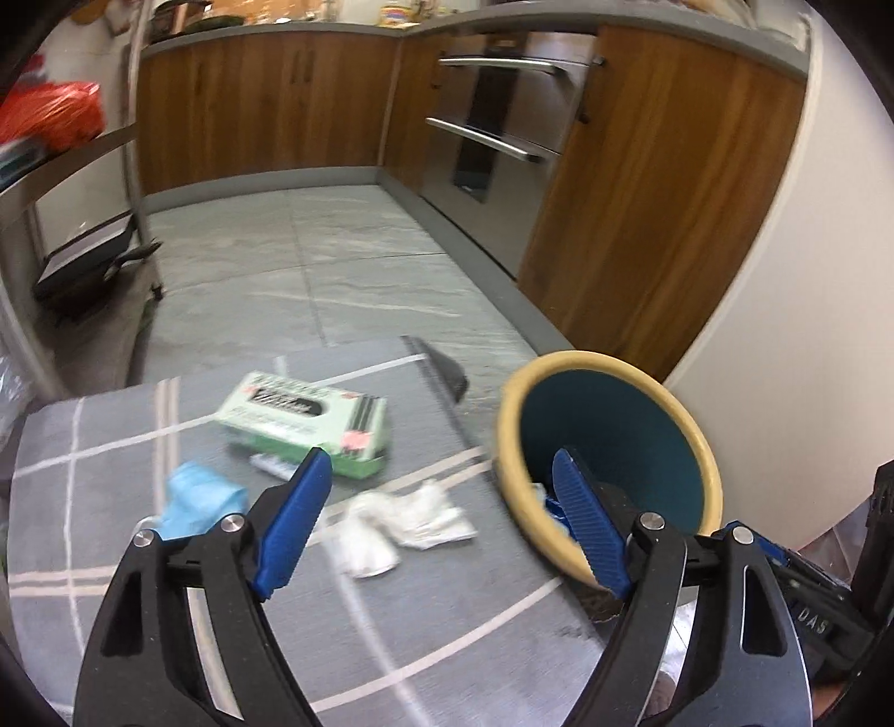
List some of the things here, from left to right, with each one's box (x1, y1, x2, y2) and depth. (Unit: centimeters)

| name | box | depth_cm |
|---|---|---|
| blue face mask | [155, 462, 249, 540] | 17.6 |
| green cardboard box | [215, 371, 388, 479] | 23.9 |
| crumpled white tissue | [334, 480, 477, 578] | 22.6 |
| wooden kitchen cabinet | [383, 34, 449, 193] | 95.9 |
| stainless steel oven | [422, 32, 595, 276] | 62.6 |
| yellow-rimmed trash bin | [496, 351, 722, 585] | 37.9 |

